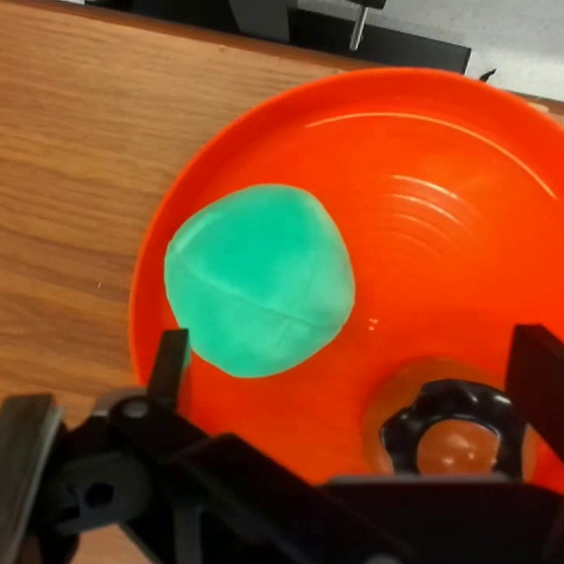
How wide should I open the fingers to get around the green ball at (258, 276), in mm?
59mm

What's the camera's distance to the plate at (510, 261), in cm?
22.2cm

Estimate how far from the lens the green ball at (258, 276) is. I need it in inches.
7.2in

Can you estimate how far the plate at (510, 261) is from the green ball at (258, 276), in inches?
4.1in

